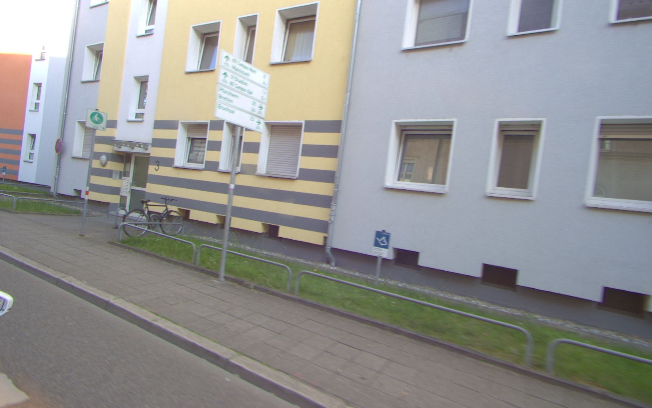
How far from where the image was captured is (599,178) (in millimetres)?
5552

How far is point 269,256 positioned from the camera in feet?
25.8

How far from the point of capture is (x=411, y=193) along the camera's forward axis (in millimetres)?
6717

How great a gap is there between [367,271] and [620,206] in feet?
14.7

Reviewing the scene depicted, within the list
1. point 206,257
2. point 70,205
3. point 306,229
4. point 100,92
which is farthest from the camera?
point 70,205

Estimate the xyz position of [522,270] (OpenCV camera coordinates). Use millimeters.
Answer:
(3307, 937, 5698)

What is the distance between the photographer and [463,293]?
6251 mm

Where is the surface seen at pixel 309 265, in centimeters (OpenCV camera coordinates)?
(-40, 110, 739)

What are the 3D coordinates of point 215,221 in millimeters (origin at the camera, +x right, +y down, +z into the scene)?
(-3106, 232, 9308)

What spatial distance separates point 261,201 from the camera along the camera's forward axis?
28.1ft

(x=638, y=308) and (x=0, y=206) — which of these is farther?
(x=0, y=206)

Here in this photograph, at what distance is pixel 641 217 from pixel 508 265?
191cm

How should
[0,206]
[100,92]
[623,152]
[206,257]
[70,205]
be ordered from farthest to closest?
[70,205], [100,92], [0,206], [206,257], [623,152]

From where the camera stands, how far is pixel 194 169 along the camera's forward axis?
399 inches

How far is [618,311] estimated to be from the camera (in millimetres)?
5254

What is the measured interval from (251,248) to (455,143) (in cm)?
548

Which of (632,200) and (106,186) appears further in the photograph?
(106,186)

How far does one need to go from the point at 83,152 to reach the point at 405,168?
1256 centimetres

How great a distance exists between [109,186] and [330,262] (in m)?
8.92

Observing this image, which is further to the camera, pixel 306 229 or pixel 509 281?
pixel 306 229

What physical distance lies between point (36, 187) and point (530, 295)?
21.1 metres

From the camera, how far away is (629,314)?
17.0ft

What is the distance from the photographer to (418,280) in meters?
6.68
